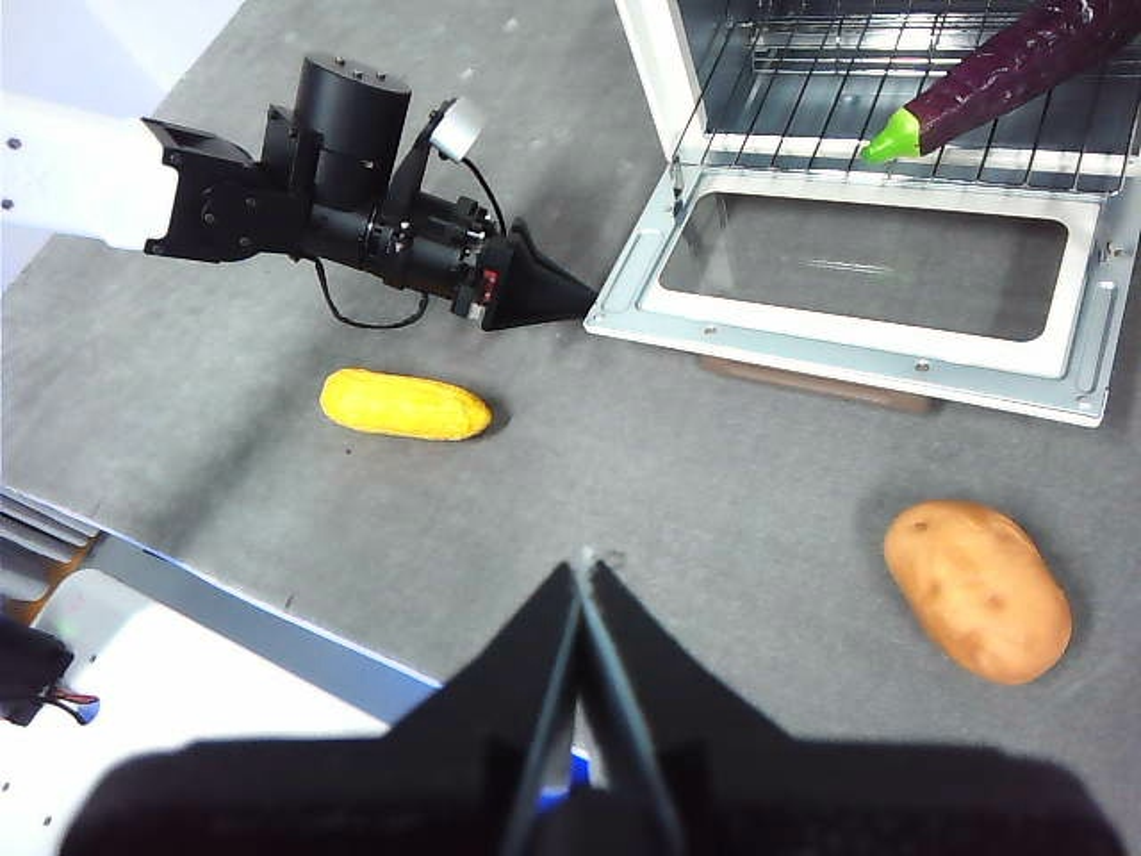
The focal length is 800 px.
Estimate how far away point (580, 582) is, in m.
0.120
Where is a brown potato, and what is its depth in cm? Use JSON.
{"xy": [979, 587], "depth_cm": 35.6}
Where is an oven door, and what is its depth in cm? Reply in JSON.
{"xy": [872, 288], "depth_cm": 51.7}
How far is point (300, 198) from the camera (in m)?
0.440
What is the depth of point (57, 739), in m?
0.536
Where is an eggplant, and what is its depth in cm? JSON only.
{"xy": [1017, 70], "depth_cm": 42.6}
